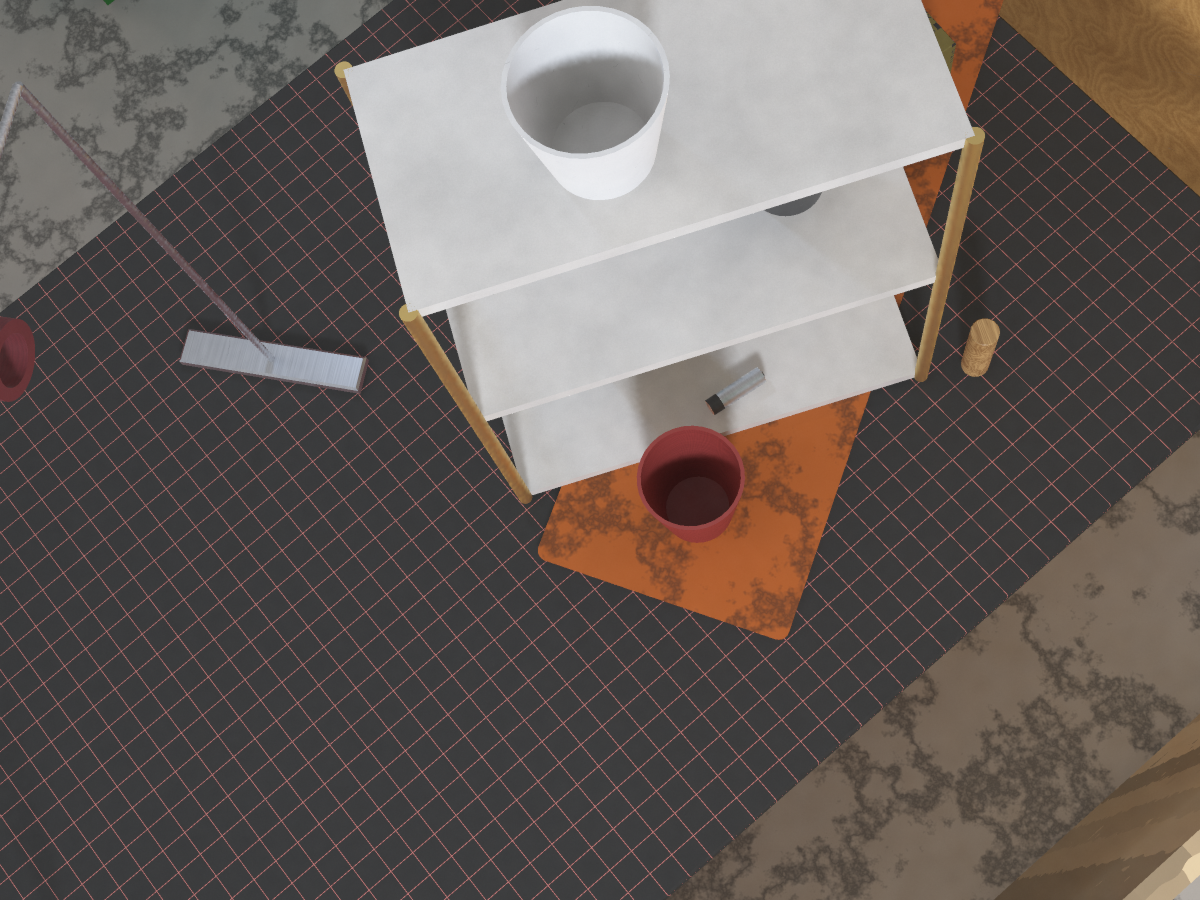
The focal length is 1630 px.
Q: distance between the cylinder at [980, 347] and the battery at [735, 391]?
Options: 0.11 metres | 0.33 metres | 0.07 metres | 0.19 metres
=> 0.19 metres
the depth at the battery at [735, 391]?
Options: 1.30 metres | 2.83 metres | 0.60 metres
=> 1.30 metres
What is the true 3D distance from the cup at [691, 482] to point [870, 672]?
Options: 0.76 metres | 0.39 metres | 0.20 metres | 0.11 metres
=> 0.20 metres
the camera and the cup at [691, 482] less than 0.7 metres apart?
Options: Yes | No
=> No
How much distance lies between point [520, 497] and point [670, 372], point to point?
Options: 0.16 metres | 0.91 metres | 0.28 metres | 0.51 metres
=> 0.16 metres
How far away does point [870, 672] sit from the point where this was shot?
Options: 1.25 metres | 2.67 metres
=> 1.25 metres
In this image, is the cylinder at [980, 347] over 3 metres away from the camera?
Options: No | Yes
=> No
